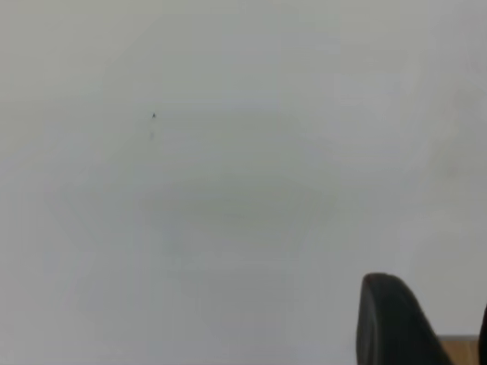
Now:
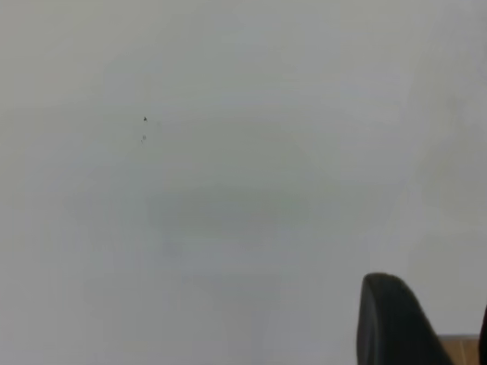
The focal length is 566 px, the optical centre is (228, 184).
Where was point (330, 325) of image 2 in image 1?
[333, 323]
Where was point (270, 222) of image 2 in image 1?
[274, 219]
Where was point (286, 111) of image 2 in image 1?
[292, 109]
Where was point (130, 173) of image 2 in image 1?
[135, 168]
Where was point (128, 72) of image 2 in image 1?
[135, 68]
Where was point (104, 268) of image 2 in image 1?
[108, 263]
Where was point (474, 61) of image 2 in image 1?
[483, 60]
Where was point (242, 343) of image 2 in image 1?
[244, 339]
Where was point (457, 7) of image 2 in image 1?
[467, 6]
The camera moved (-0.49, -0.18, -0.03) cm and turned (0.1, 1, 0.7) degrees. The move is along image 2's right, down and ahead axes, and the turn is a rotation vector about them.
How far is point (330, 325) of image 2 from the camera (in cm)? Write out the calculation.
Match in image 1: (333, 323)
Lens distortion: small
Without the rotation = (333, 323) rotated by (-0.1, -1, -0.7) degrees = (325, 322)
Parallax in x = 325 - 330 = -5 px, too small to triangulate
Estimated depth: about 46.8 cm
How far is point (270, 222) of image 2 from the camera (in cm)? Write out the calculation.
Match in image 1: (274, 219)
Lens distortion: small
Without the rotation = (274, 219) rotated by (-0.1, -1, -0.7) degrees = (265, 219)
Parallax in x = 265 - 270 = -5 px, too small to triangulate
Estimated depth: about 50.9 cm
